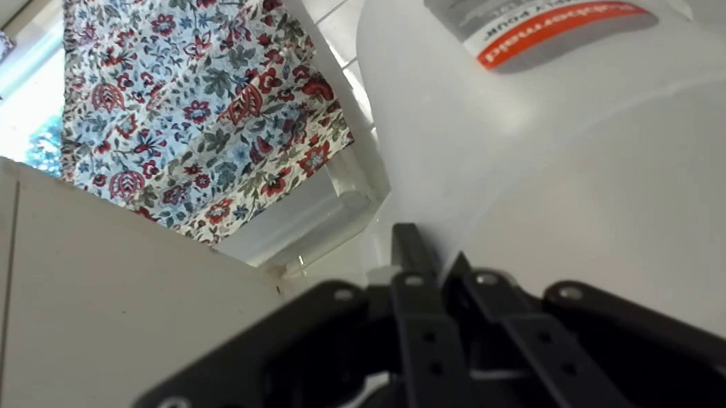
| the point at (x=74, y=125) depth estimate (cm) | 86 |
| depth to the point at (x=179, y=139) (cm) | 72 |
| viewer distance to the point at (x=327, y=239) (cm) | 57 |
